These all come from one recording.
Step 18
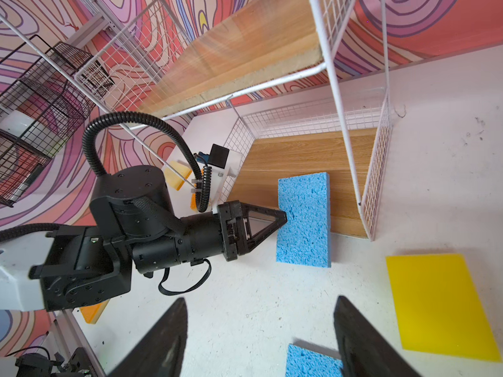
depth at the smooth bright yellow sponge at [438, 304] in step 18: 20.2 centimetres.
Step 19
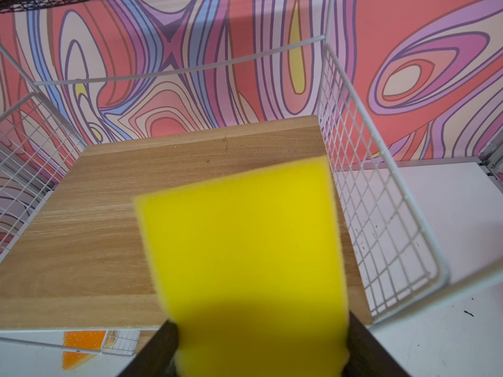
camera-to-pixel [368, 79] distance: 39.5 centimetres.
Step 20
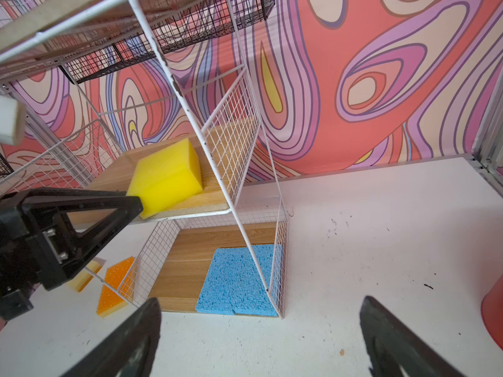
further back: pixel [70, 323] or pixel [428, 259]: Pixel [70, 323].
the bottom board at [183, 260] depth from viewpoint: 49.4 centimetres.
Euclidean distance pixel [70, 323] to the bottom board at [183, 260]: 27.6 centimetres.
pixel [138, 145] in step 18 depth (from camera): 77.1 centimetres.
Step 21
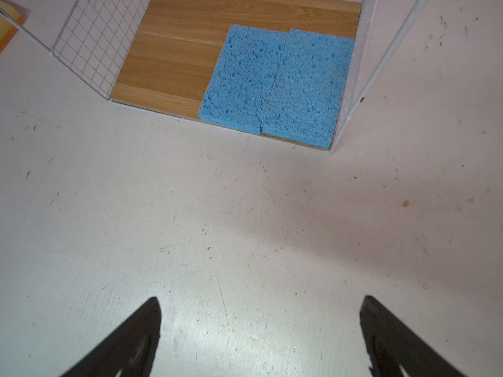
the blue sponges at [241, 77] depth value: 24.6 centimetres.
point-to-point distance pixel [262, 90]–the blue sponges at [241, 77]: 3.0 centimetres.
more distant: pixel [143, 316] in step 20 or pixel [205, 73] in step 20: Pixel [205, 73] in step 20.
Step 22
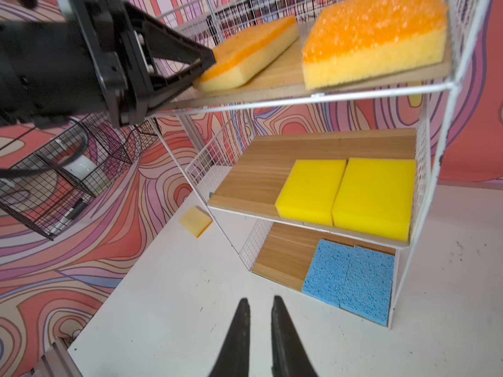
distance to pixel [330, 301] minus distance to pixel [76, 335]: -25.1 centimetres.
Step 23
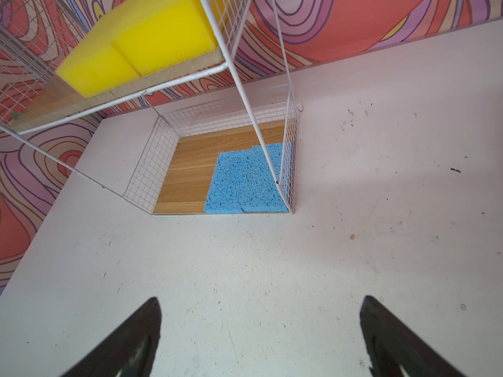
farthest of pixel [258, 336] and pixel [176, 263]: Pixel [176, 263].
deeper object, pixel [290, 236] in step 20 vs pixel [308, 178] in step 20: Pixel [308, 178] in step 20.
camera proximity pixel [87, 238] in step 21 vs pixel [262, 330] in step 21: Pixel [262, 330] in step 21.
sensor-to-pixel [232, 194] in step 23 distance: 37.8 centimetres.
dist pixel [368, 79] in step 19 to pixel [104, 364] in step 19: 65.5 centimetres.
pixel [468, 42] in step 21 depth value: 24.7 centimetres.
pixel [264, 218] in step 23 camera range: 35.9 centimetres.
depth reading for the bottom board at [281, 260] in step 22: 50.7 centimetres.
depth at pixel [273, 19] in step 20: 42.8 centimetres.
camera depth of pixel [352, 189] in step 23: 32.6 centimetres.
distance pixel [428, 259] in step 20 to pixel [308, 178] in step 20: 31.2 centimetres.
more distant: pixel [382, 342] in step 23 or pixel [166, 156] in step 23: Pixel [166, 156] in step 23.
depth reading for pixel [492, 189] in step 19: 42.6 centimetres.
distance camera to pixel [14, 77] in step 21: 33.1 centimetres.
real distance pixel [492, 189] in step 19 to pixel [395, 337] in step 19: 37.1 centimetres.
